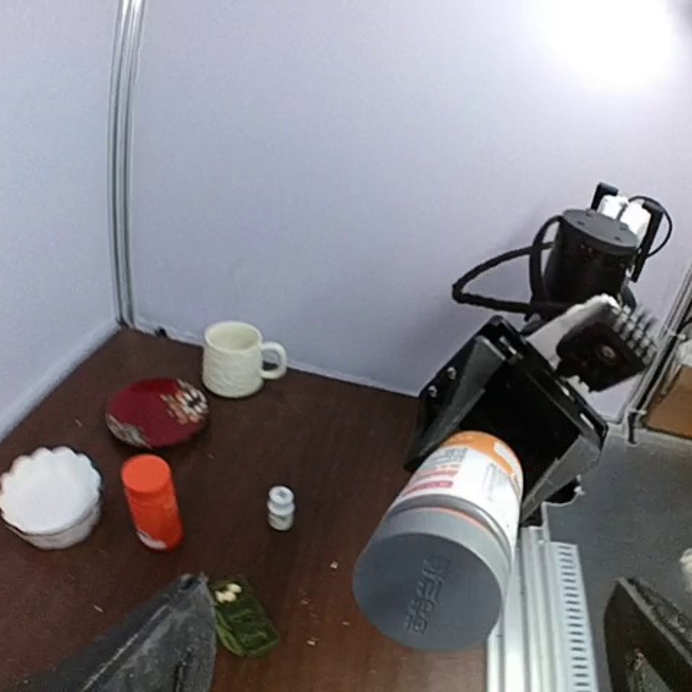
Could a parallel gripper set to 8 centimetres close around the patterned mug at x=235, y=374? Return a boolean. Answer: false
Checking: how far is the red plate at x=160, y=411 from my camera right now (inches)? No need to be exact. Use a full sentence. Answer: The camera sees the red plate at x=160, y=411 at a depth of 26 inches.
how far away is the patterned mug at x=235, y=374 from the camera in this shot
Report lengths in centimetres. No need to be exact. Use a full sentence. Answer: In camera coordinates, the patterned mug at x=235, y=374 has a depth of 71 centimetres.
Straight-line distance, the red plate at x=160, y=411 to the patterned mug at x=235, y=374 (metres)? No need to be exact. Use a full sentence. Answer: The segment joining the red plate at x=160, y=411 and the patterned mug at x=235, y=374 has a length of 0.13 metres.
